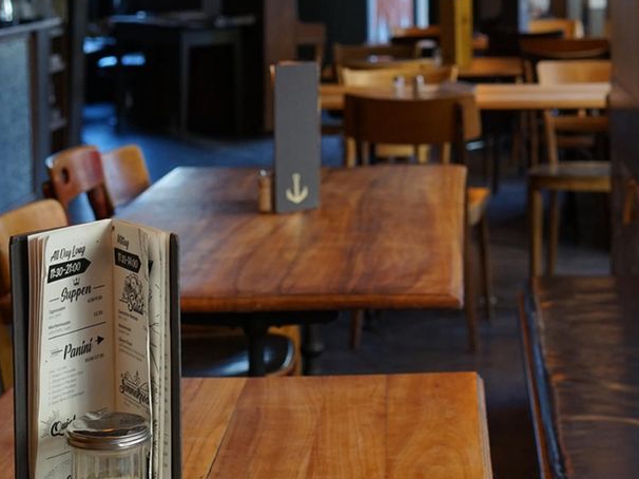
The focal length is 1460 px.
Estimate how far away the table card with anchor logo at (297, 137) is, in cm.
360.0
